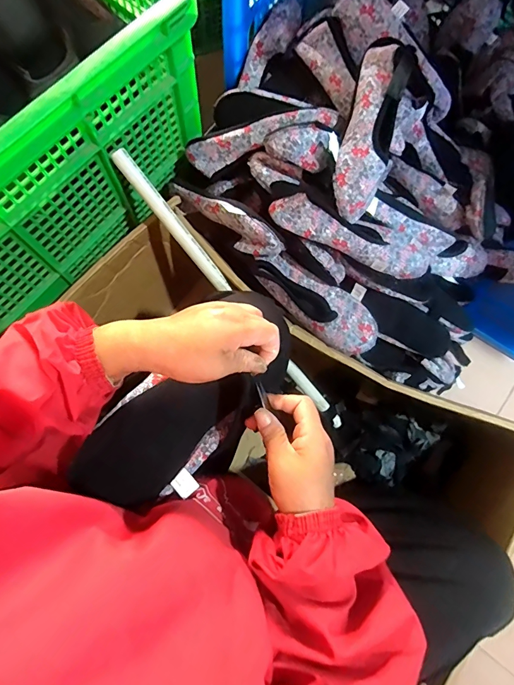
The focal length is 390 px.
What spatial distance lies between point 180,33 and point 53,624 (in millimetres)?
638

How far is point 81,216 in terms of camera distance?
0.594m

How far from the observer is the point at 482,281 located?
3.043ft

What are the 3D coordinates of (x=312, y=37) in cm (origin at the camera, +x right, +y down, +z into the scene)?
(9.3, -51.3, 65.4)

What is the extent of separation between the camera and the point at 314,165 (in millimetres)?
572

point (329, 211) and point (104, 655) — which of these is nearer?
point (104, 655)

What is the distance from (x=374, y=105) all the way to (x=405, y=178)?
188mm

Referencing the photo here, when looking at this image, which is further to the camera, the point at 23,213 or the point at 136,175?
the point at 136,175

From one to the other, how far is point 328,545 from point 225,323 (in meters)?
0.205

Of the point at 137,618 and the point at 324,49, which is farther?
the point at 324,49

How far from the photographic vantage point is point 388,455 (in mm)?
781

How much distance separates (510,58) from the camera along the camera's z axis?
82.6cm

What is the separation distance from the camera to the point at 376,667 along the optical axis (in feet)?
1.036

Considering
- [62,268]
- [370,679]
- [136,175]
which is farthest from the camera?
[62,268]

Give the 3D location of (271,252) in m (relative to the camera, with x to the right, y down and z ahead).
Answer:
(0.022, -0.138, 0.598)

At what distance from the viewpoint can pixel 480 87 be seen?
0.868 m

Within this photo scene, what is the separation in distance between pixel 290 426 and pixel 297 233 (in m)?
0.316

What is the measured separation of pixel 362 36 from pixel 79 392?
27.82 inches

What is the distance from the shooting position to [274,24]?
649mm

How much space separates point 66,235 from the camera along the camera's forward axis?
1.953 ft

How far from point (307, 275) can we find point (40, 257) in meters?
0.411

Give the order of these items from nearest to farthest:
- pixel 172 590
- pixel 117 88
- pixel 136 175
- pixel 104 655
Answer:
pixel 104 655
pixel 172 590
pixel 117 88
pixel 136 175

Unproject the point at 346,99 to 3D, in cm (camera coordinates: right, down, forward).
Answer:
(14.2, -38.5, 61.9)
